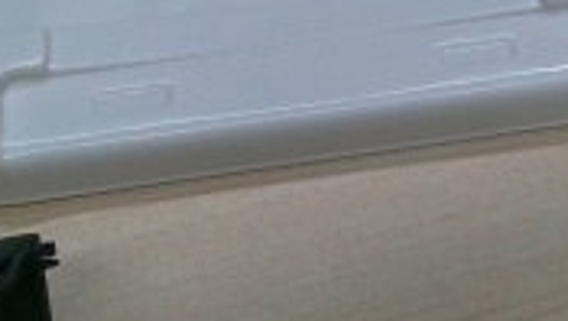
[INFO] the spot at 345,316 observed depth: 10 centimeters
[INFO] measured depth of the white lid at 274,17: 12 centimeters
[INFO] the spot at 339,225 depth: 11 centimeters
